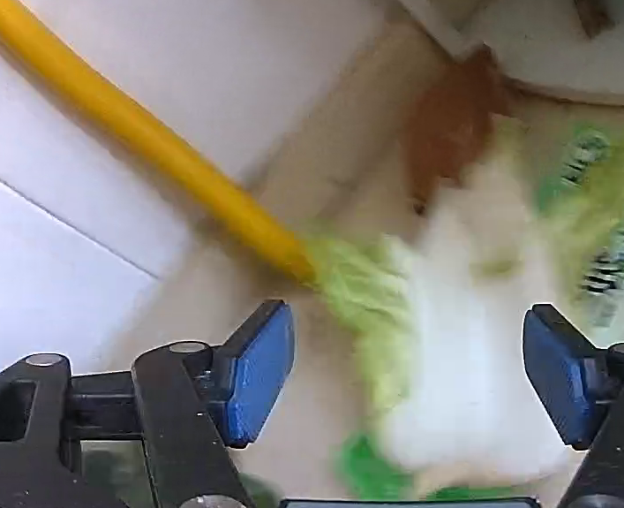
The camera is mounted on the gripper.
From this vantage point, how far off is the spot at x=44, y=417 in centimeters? 7.6
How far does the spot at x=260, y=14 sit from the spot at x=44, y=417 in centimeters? 21.4
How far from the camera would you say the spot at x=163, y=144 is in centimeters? 24.5
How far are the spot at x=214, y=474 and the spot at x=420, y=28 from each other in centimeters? 25.1
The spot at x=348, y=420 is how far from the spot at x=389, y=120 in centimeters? 13.1
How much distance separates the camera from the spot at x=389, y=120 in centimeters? 28.6
